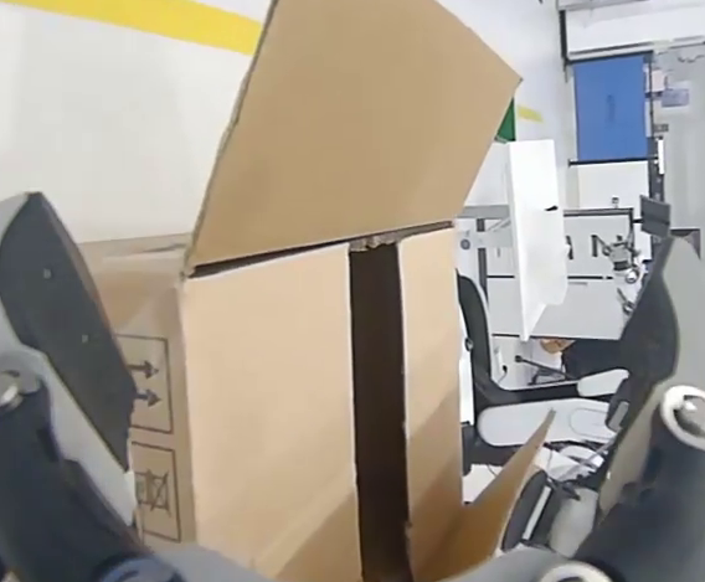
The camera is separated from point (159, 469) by 21.7 centimeters.
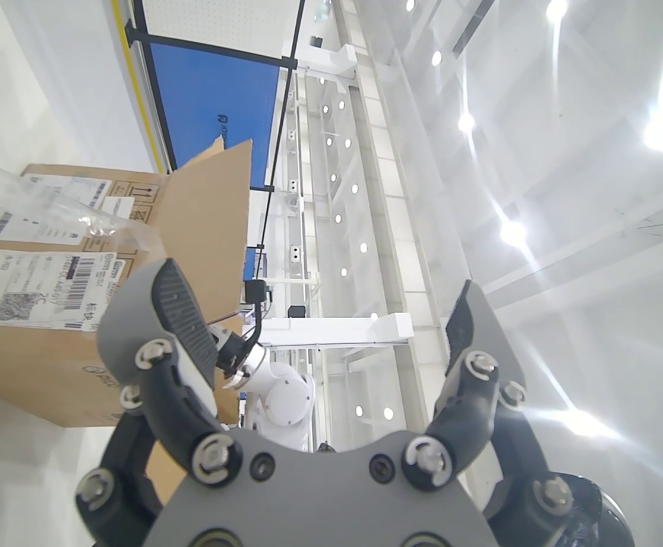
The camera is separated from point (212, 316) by 20.9 centimeters.
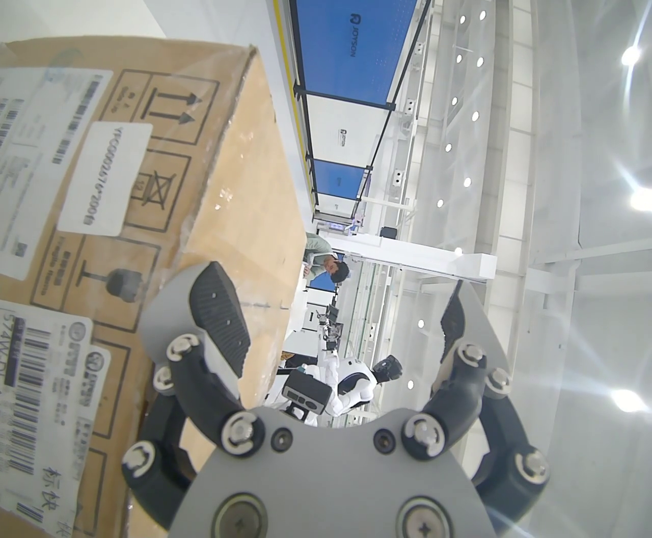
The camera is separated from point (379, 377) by 200.9 centimeters.
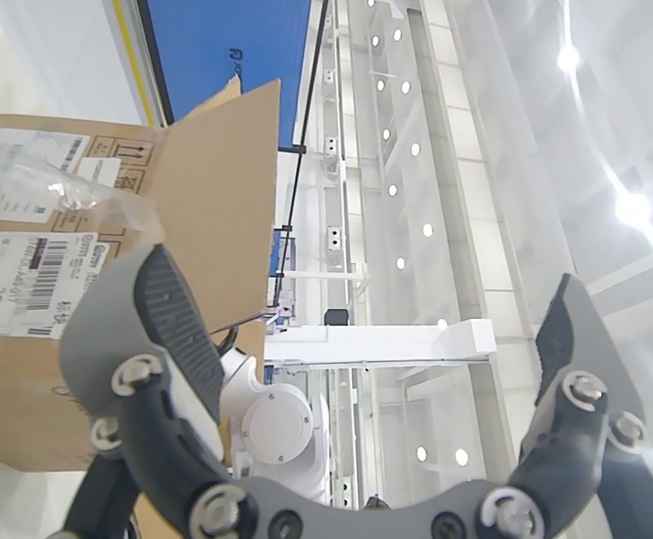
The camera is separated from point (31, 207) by 29.5 centimeters.
